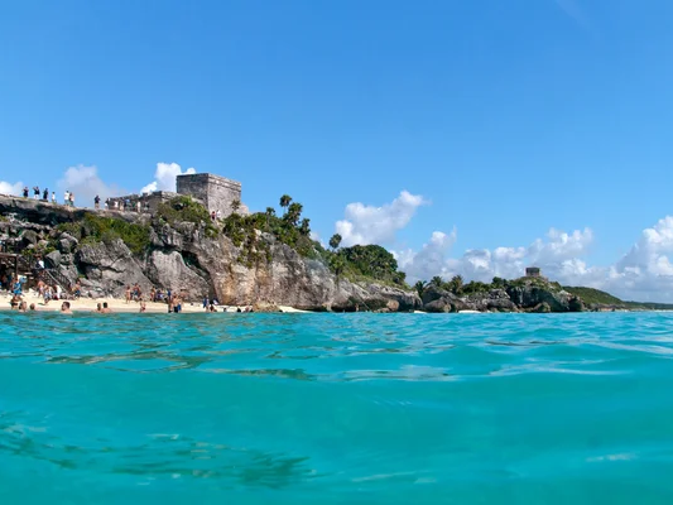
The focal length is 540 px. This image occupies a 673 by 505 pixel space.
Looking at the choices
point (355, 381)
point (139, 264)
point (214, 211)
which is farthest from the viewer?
point (214, 211)

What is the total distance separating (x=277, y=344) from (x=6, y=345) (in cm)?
505

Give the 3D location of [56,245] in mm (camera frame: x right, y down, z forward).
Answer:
(-22596, -556, 43525)

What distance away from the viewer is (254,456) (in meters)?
3.73

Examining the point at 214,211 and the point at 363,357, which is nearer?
the point at 363,357

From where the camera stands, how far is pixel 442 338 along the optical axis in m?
12.8

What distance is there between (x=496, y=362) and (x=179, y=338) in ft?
26.0

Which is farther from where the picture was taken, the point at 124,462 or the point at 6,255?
the point at 6,255

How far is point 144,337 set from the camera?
13052 mm

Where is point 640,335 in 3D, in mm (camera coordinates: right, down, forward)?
(7245, 1970, 12844)

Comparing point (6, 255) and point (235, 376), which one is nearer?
point (235, 376)

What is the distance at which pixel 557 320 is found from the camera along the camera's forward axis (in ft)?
89.1

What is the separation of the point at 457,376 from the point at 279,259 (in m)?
48.7

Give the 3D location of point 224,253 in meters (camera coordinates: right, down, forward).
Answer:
(-10.44, 0.06, 50.14)

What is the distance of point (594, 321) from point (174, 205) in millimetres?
40069

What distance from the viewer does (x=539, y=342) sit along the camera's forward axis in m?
11.1

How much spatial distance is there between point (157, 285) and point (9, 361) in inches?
1595

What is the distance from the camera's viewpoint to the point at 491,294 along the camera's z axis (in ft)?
258

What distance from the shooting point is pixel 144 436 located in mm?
4115

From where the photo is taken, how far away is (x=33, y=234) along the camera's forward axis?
4418 centimetres

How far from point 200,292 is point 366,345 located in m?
39.0

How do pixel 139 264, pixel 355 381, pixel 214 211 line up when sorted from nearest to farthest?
pixel 355 381 < pixel 139 264 < pixel 214 211

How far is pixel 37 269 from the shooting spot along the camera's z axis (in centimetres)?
3993
